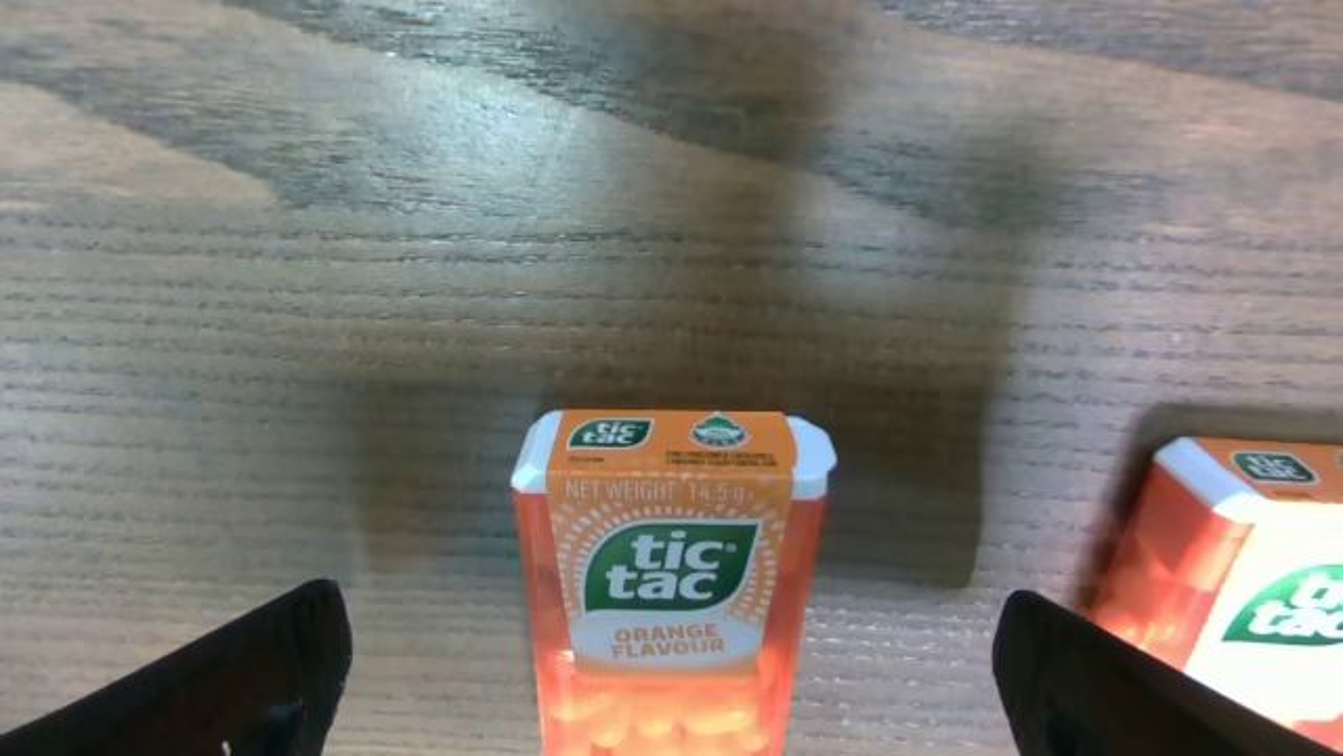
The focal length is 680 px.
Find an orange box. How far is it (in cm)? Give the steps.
Location: (668, 500)
Endpoints: (527, 582), (808, 582)
Apparent span = 808 - 527 = 281 px
Physical span ~ 3.6 cm
Depth = focal length * physical span / apparent span = 680 * 3.6 / 281 = 8.7 cm
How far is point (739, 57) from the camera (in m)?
0.074
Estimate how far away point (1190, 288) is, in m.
0.083
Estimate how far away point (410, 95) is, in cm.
7.6
